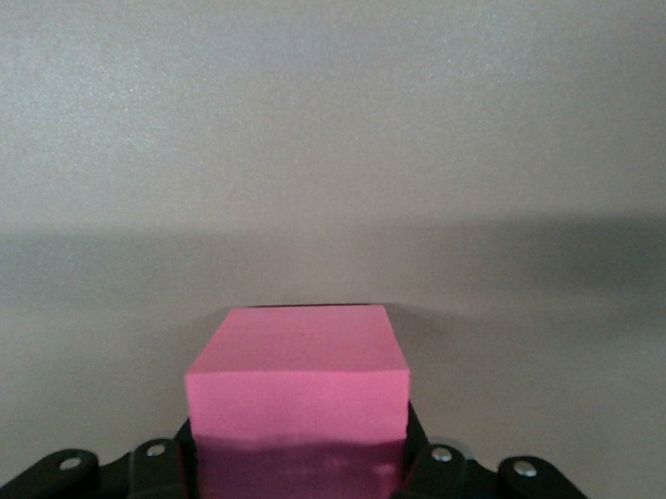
Let me know the depth of the surface at 311,144. I need it in inches. Number only. -> 6.6
Measure the surface at 485,78 to the surface at 73,162, straight line. I need it in inches. Number only. -> 6.3
How far into the scene is the surface at 186,294, counting from the camera (inches)? Number only. -> 7.0
From this vantage point, how far off is the surface at 398,261 (inches)? Number only. -> 6.9
In three-dimensional space, how far apart are the surface at 186,294 and the surface at 398,261 (inches)? Number only. -> 3.4
How long would a straight line from the surface at 472,303 to the surface at 238,180 be (inches)? Number only. -> 4.1
